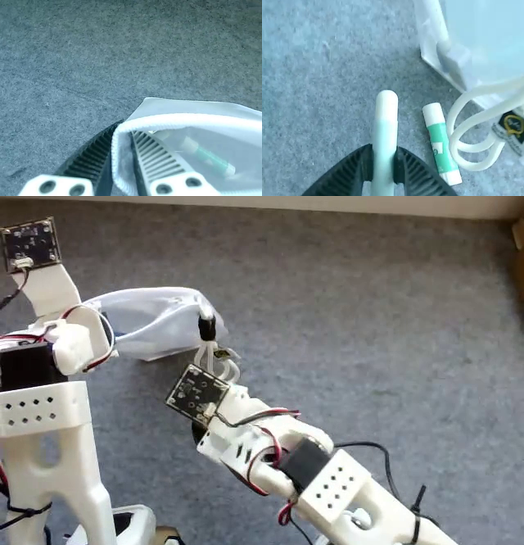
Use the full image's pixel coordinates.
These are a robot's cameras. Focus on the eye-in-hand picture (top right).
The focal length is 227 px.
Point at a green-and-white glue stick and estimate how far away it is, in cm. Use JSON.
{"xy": [441, 144], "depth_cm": 22.5}
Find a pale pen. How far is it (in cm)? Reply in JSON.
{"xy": [384, 123], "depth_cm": 11.3}
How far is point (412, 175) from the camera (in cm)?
9.9
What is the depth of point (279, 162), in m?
0.208
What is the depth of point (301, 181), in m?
0.206
